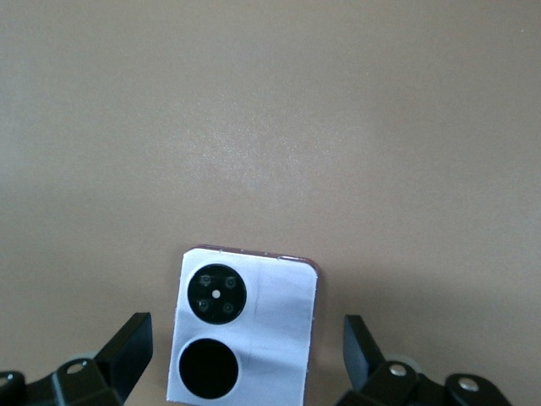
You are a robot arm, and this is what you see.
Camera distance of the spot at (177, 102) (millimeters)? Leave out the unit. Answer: 201
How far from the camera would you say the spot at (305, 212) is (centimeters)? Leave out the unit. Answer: 19.0
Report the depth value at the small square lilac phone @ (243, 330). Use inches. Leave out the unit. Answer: 6.9
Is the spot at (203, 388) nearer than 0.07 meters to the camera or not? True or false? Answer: false
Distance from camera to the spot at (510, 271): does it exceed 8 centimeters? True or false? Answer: true
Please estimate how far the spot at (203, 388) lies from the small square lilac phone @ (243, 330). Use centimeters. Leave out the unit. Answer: 3.8
